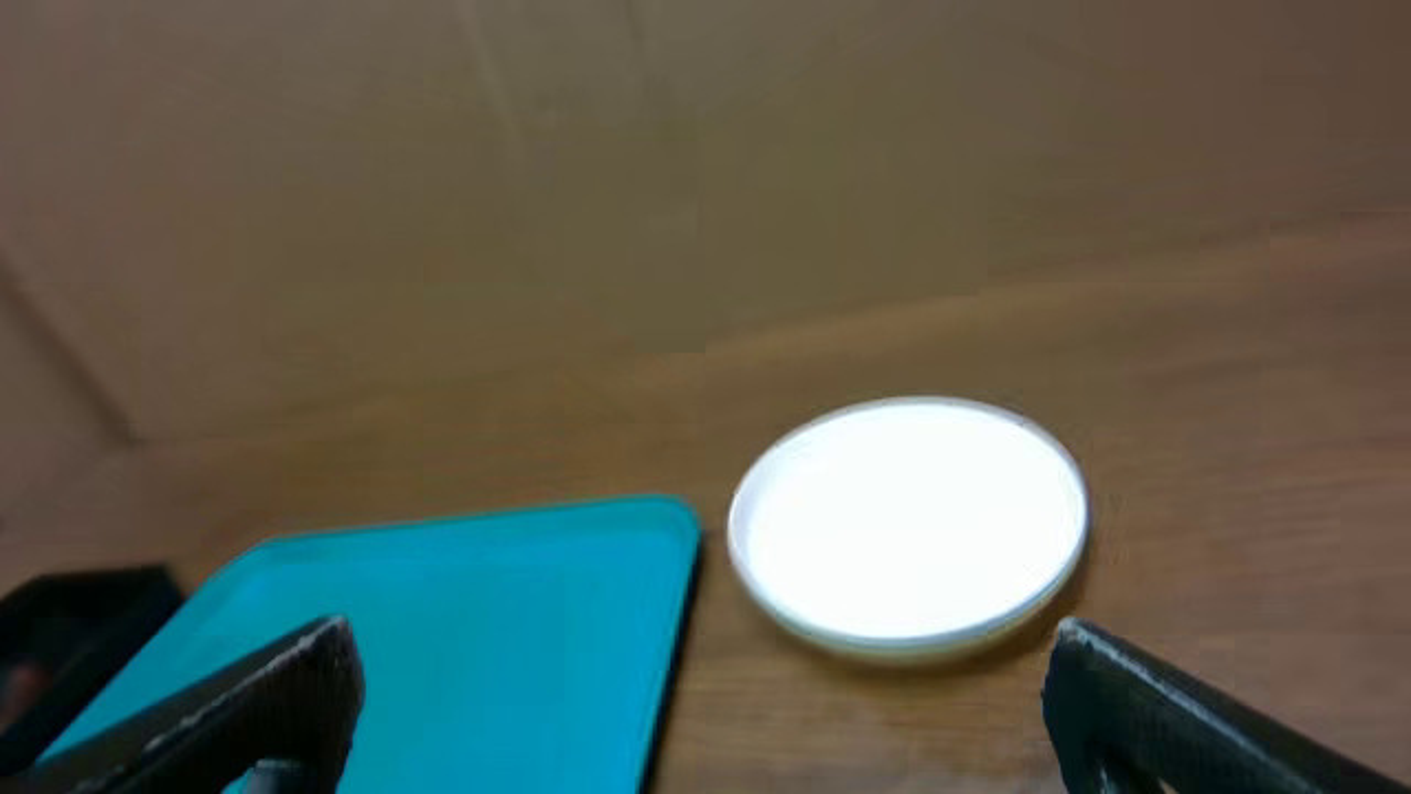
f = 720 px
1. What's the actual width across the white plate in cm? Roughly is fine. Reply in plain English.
Probably around 18 cm.
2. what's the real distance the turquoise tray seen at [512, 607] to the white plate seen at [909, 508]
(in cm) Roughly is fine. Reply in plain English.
That's roughly 25 cm.
